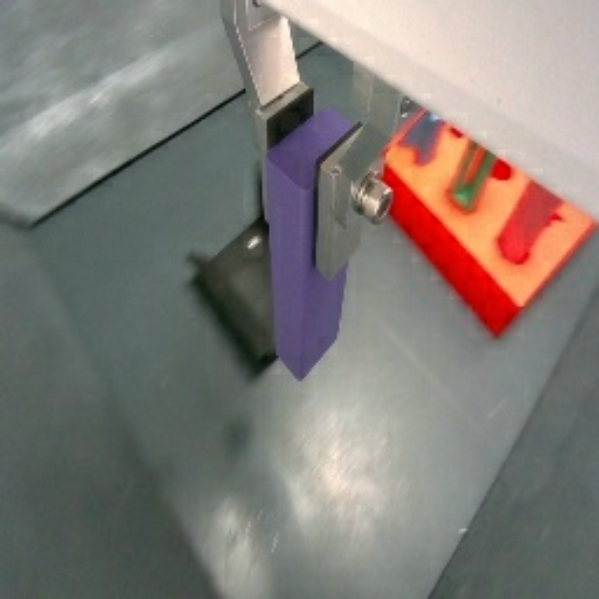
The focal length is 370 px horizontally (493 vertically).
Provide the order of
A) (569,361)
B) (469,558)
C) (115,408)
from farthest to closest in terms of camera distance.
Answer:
(569,361)
(115,408)
(469,558)

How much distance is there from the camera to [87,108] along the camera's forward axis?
1.501ft

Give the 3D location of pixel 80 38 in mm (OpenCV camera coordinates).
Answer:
(-264, -243, 450)

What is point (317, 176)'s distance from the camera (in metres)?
0.126

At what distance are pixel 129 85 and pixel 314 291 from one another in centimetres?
43.9

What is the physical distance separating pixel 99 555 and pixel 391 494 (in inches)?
9.38

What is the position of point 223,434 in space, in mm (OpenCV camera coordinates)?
(-66, 96, 347)

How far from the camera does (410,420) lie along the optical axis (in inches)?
14.20

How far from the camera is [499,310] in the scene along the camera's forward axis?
0.385m

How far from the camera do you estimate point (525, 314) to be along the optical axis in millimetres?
417

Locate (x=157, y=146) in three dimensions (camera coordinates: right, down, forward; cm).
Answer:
(-18.8, -16.0, 50.6)

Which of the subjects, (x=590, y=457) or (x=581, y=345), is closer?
(x=590, y=457)

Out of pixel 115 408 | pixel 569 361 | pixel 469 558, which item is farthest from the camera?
pixel 569 361

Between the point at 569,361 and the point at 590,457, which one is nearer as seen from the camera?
the point at 590,457

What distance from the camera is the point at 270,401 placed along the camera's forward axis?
36.2cm

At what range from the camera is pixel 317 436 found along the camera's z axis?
1.149ft

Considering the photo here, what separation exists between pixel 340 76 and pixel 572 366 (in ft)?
1.464

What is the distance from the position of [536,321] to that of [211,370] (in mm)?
366

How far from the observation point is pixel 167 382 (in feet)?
1.200

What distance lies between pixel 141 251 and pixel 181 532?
0.245m

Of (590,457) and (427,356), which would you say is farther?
(427,356)

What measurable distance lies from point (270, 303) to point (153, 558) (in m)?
0.209

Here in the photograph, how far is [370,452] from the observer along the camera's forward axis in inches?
13.60
